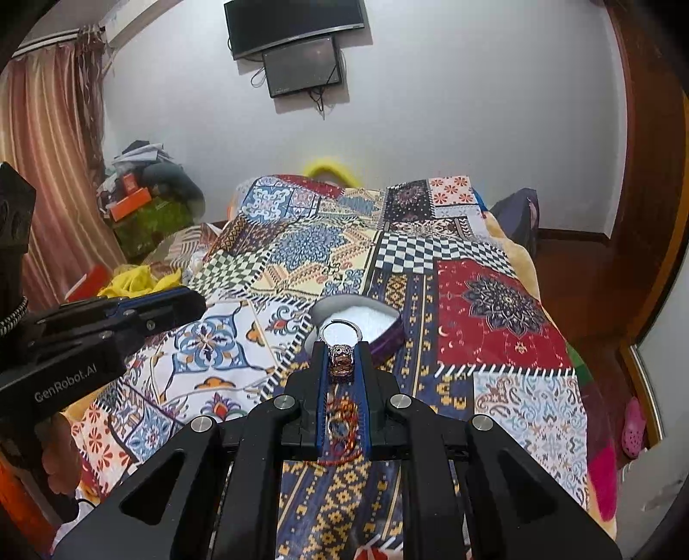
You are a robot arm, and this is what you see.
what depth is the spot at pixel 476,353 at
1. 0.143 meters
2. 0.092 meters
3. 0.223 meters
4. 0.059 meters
3
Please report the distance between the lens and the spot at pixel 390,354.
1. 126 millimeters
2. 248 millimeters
2
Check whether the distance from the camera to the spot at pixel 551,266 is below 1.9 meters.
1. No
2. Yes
2
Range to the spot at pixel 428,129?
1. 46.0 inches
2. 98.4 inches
1
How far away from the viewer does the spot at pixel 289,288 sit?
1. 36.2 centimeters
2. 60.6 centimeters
1
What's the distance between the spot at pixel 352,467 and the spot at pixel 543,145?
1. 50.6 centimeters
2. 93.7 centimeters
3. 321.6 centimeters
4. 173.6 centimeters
4
